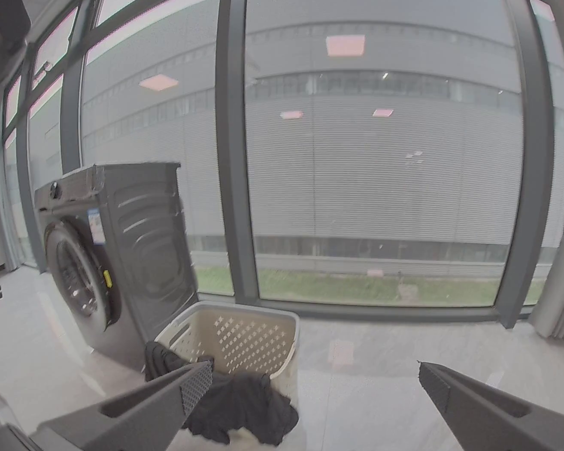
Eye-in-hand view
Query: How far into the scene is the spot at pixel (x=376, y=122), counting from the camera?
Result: 0.898 m
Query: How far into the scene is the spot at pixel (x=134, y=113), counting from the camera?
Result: 1.224 m
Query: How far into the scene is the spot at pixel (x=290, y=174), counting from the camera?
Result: 1.058 m
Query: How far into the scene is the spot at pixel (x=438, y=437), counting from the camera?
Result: 0.384 m
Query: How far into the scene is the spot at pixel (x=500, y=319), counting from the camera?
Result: 0.799 m
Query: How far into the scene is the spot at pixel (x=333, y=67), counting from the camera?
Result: 0.885 m
